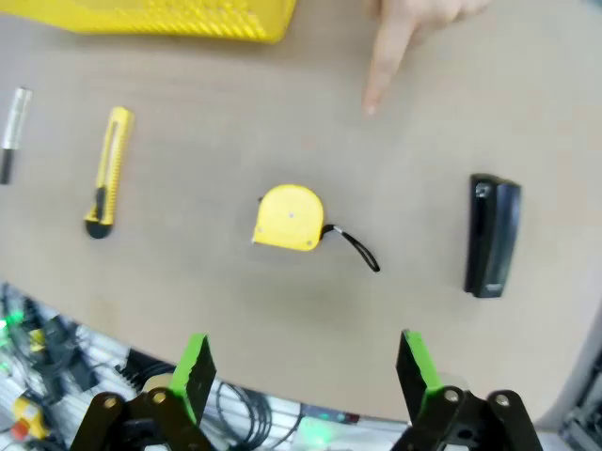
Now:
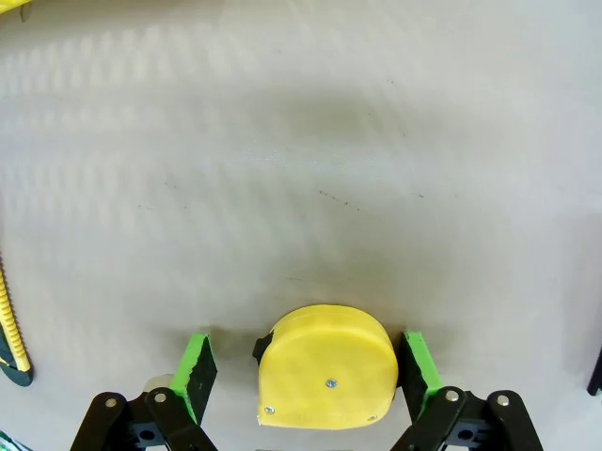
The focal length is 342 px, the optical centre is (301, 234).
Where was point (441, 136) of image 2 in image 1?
[351, 119]
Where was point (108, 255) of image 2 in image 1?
[197, 154]
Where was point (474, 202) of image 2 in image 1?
[365, 148]
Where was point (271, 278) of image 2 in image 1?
[272, 171]
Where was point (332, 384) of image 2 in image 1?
[291, 216]
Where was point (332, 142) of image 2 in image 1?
[305, 117]
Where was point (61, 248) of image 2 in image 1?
[169, 149]
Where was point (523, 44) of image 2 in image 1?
[397, 83]
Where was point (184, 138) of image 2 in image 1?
[246, 108]
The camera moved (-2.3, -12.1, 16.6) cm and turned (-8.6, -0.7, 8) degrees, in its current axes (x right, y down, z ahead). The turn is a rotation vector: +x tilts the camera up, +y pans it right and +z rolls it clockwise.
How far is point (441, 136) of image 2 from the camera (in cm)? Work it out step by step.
In image 1: (351, 119)
Lens distortion: too large to triangulate
Estimated depth: about 12.2 cm
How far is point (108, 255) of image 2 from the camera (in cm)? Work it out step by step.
In image 1: (197, 154)
Lens distortion: too large to triangulate
Estimated depth: about 14.2 cm
